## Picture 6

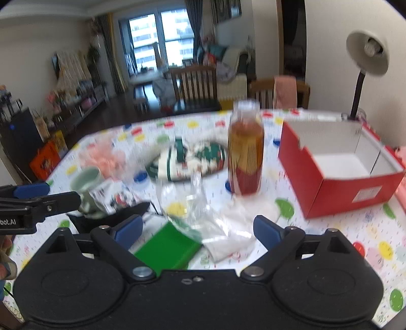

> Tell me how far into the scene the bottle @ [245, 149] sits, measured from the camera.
1.0 feet
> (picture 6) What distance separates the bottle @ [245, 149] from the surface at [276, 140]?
0.9 feet
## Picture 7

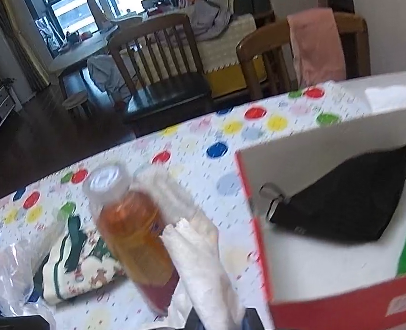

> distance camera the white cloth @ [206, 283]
0.4 feet
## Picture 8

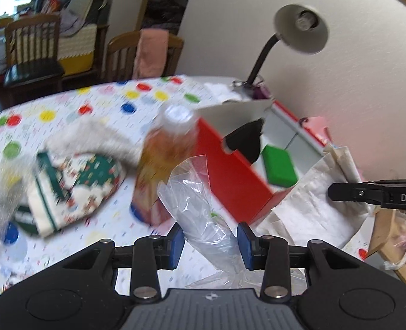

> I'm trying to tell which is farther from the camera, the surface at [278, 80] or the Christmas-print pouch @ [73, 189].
the surface at [278, 80]
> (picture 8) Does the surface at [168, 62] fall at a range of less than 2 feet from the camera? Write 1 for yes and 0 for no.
0
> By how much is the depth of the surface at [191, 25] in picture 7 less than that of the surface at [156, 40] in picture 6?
6.1 feet
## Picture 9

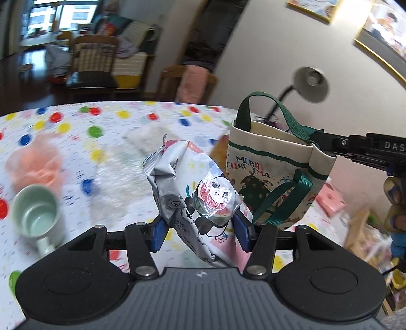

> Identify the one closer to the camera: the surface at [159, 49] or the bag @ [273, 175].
the bag @ [273, 175]
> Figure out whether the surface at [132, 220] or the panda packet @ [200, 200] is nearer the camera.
the panda packet @ [200, 200]
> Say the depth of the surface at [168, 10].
4.7 feet
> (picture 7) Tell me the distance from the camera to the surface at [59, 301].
1.4 feet
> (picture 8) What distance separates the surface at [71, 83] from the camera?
5.2 feet
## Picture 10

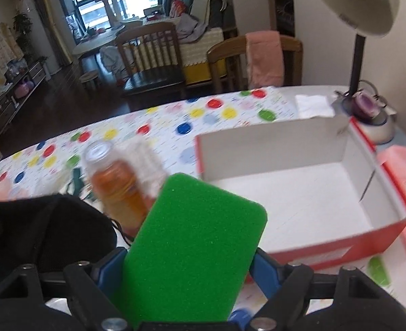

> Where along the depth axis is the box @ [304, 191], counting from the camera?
1.3 feet
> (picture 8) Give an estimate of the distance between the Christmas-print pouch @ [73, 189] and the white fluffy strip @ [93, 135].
0.5 feet
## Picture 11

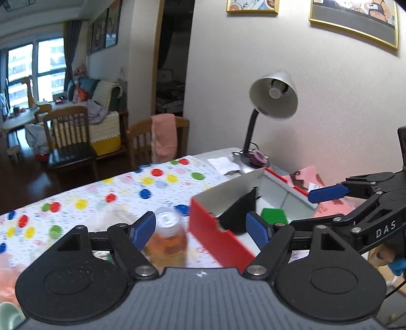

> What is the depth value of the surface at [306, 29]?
1.7 feet
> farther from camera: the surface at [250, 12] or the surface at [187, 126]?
the surface at [187, 126]
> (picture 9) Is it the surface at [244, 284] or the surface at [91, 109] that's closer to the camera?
the surface at [244, 284]
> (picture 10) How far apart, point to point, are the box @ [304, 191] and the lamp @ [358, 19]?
1.0 feet
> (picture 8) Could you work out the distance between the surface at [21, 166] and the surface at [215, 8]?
3.2 feet
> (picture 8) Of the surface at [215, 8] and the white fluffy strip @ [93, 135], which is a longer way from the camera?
the surface at [215, 8]
